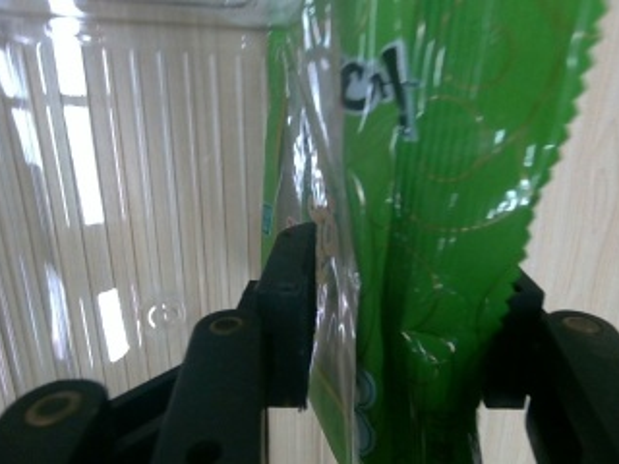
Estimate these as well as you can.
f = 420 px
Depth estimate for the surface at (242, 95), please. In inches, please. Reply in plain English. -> The depth of the surface at (242, 95) is 7.2 inches.
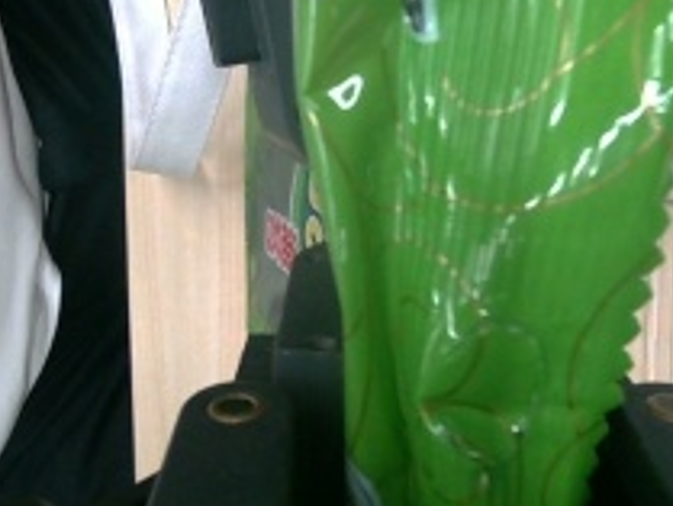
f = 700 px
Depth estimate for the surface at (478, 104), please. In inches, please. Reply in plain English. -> The depth of the surface at (478, 104) is 2.4 inches.
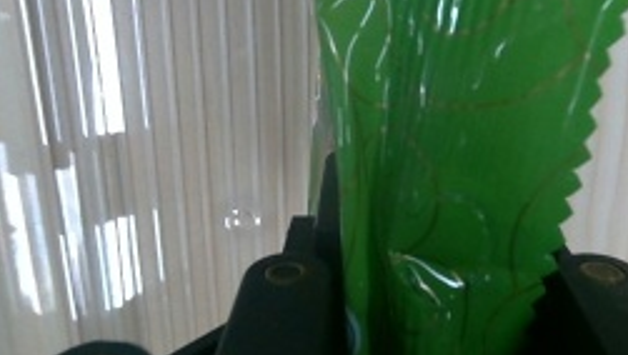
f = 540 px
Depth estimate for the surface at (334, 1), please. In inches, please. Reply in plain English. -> The depth of the surface at (334, 1) is 2.5 inches.
